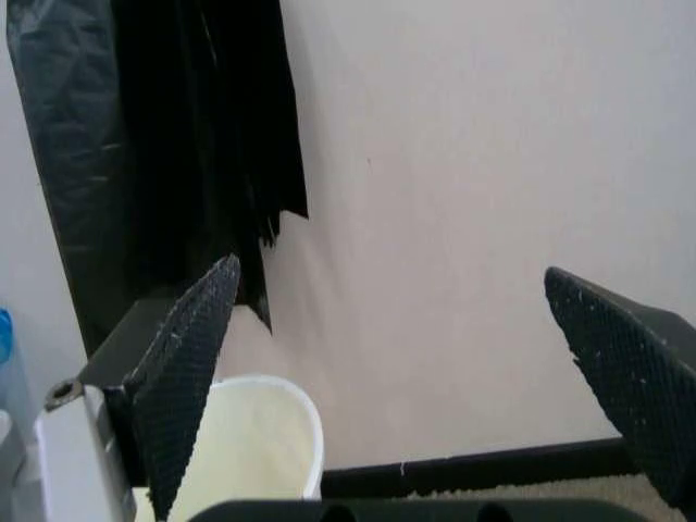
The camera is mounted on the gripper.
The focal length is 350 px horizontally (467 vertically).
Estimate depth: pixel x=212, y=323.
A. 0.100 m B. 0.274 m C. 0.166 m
A
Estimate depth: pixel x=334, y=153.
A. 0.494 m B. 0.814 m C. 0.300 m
A
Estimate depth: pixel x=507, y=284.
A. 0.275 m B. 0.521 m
B
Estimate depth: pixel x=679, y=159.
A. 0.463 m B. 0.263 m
A
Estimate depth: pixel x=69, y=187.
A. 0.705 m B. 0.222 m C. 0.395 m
C
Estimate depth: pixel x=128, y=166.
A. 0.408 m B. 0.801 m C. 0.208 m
A
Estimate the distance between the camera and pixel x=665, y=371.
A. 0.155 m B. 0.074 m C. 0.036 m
B
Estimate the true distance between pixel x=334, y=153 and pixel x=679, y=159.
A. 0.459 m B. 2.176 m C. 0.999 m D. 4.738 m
A
